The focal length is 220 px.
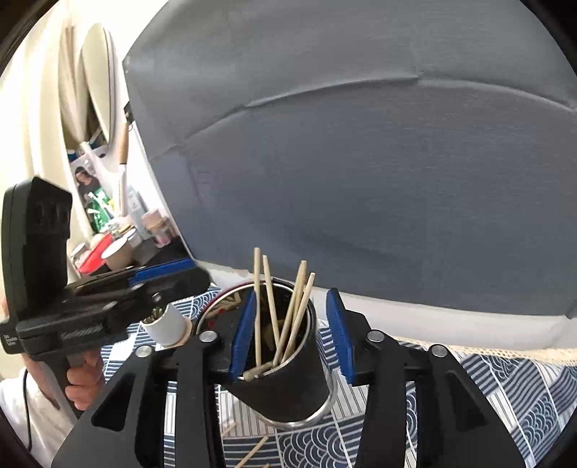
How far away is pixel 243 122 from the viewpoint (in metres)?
0.268

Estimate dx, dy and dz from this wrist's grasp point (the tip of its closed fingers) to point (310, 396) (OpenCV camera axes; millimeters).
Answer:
(20, 110, 40)

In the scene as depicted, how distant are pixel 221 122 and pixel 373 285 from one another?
0.337 metres

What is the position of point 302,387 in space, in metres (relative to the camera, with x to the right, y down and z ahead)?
(0.012, 0.120, 0.151)

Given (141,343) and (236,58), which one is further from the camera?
(141,343)

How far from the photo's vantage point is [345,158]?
23.1 centimetres

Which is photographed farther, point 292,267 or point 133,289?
point 292,267

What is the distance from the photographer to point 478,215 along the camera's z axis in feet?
0.580

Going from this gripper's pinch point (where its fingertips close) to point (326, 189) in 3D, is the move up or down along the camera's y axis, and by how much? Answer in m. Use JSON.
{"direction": "up", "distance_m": 0.098}

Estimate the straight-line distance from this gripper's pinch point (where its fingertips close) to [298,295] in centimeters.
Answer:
4.5

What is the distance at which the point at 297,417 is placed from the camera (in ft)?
0.611

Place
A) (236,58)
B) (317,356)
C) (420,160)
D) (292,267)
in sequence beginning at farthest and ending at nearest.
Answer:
1. (292,267)
2. (236,58)
3. (420,160)
4. (317,356)

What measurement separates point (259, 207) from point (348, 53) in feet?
0.833

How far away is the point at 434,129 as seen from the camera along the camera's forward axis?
16.0cm

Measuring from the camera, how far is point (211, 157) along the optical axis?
1.107 ft

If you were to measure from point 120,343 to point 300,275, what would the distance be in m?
0.480

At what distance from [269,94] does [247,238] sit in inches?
10.20

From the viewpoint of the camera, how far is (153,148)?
1.376ft

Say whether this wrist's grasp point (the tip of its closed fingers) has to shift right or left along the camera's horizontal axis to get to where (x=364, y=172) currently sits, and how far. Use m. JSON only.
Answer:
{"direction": "right", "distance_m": 0.084}

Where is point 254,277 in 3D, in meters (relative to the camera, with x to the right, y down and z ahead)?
(-0.030, 0.034, 0.201)

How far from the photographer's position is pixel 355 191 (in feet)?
0.813

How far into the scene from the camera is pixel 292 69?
0.636 feet

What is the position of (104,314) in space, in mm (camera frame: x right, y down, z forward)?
(-88, 36, 75)

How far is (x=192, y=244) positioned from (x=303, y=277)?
484mm

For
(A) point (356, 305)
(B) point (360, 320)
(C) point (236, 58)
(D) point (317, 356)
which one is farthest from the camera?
(A) point (356, 305)

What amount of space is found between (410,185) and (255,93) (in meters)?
0.215

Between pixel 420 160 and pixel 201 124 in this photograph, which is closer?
pixel 420 160
